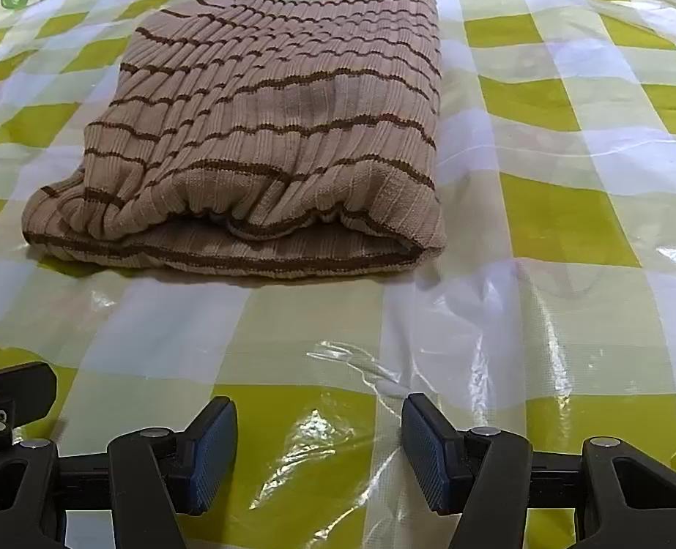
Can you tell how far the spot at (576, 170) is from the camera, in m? 0.246 meters
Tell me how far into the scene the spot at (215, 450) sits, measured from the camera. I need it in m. 0.107 meters
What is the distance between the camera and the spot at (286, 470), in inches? 6.2 inches
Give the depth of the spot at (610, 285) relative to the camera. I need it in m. 0.190 meters
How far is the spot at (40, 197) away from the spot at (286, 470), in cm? 18.3 centimeters
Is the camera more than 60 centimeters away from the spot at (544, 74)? nope
